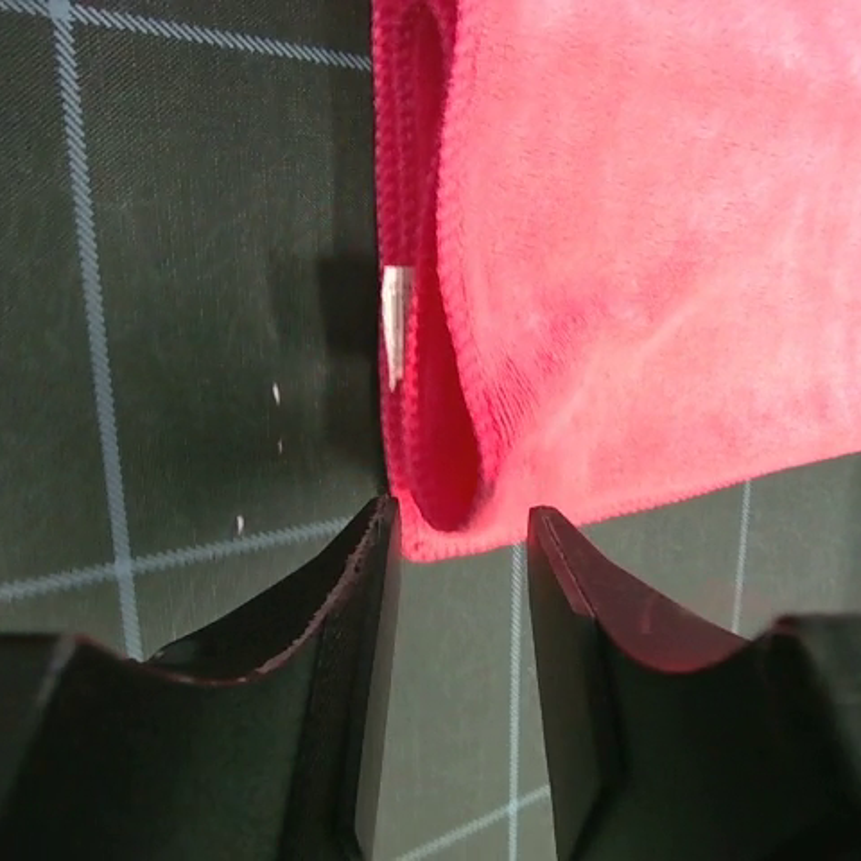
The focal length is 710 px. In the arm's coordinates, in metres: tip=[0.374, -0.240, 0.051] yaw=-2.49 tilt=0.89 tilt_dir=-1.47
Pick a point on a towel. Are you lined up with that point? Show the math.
Towel: at (705, 246)
Spot straight below the gripper: (431, 507)
Gap right in the image ~ 0.093 m
Gap up in the image ~ 0.064 m
Image right, in the arm's axes = (cos(yaw), sin(yaw)) = (cos(-2.49), sin(-2.49)) = (-0.795, -0.606)
Image up, in the arm's axes = (-sin(yaw), cos(yaw)) = (0.606, -0.795)
Move = gap right * image right + gap up * image up = 0.093 * (-0.795, -0.606) + 0.064 * (0.606, -0.795) = (-0.035, -0.107) m
Goal = tip + move = (0.374, -0.240) + (-0.035, -0.107) = (0.339, -0.347) m
Length of the move = sqrt((-0.035)**2 + (-0.107)**2) = 0.113 m
Lined up (within 0.02 m)? 0.113 >= 0.02, so no
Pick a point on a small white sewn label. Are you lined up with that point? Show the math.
Small white sewn label: at (395, 277)
Spot straight below the gripper: (431, 507)
Gap right in the image ~ -0.006 m
Gap up in the image ~ 0.051 m
Image right, in the arm's axes = (cos(yaw), sin(yaw)) = (cos(-2.49), sin(-2.49)) = (-0.795, -0.606)
Image up, in the arm's axes = (-sin(yaw), cos(yaw)) = (0.606, -0.795)
Move = gap right * image right + gap up * image up = -0.006 * (-0.795, -0.606) + 0.051 * (0.606, -0.795) = (0.036, -0.037) m
Goal = tip + move = (0.374, -0.240) + (0.036, -0.037) = (0.410, -0.277) m
Length of the move = sqrt(0.036**2 + (-0.037)**2) = 0.052 m
Lined up (within 0.02 m)? 0.052 >= 0.02, so no
